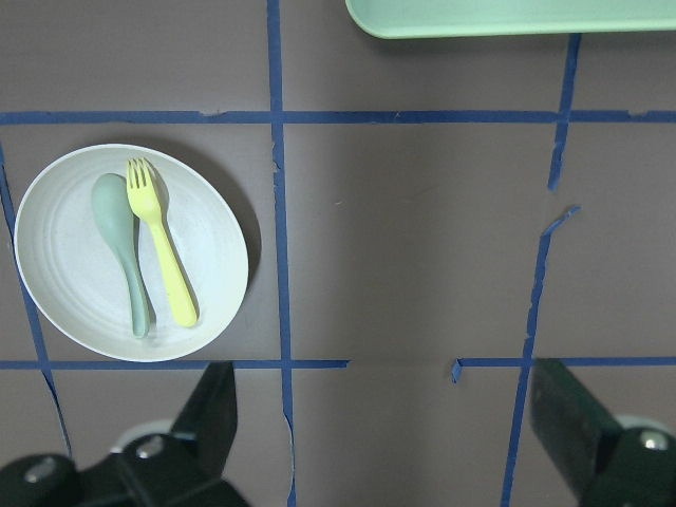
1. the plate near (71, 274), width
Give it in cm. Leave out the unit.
19.5
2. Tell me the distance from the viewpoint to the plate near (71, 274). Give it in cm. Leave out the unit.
44.7
